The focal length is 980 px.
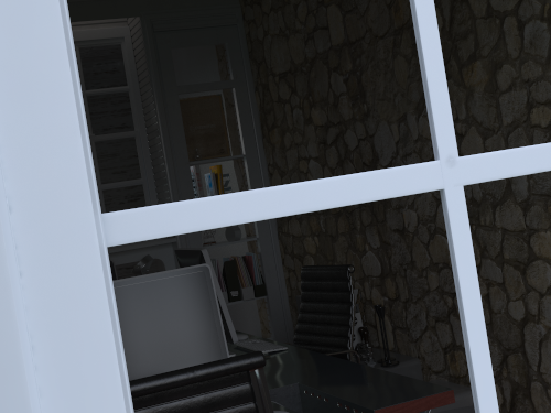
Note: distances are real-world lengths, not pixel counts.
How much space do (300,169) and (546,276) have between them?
2511 mm

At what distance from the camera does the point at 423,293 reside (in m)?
4.75

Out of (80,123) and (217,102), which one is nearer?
(80,123)

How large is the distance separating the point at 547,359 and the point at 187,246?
308cm

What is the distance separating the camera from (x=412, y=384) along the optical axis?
307cm

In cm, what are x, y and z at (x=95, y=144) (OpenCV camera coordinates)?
(-120, -41, 660)

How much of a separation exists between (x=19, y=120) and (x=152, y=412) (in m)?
1.83

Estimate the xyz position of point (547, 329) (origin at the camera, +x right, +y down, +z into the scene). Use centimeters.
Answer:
(107, 49, 380)

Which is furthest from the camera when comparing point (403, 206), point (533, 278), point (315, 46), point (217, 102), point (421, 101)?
point (217, 102)

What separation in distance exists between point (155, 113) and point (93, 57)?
65 cm

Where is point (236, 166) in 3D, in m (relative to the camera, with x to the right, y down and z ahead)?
(-0.29, -0.29, 7.23)

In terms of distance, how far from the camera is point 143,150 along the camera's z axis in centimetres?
668

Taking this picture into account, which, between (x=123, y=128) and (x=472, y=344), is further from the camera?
(x=123, y=128)

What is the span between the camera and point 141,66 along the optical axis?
21.5ft

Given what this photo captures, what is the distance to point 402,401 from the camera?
2880 mm

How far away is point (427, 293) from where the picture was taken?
4721 mm

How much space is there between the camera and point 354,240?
5420mm

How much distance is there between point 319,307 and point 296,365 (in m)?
0.87

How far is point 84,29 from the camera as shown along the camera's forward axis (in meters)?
6.62

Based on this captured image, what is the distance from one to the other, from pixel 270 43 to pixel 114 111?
1220 millimetres

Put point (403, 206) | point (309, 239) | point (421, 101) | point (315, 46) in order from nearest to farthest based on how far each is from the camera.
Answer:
point (421, 101)
point (403, 206)
point (315, 46)
point (309, 239)

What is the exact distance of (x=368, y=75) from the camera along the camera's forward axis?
194 inches

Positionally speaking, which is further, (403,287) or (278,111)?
(278,111)
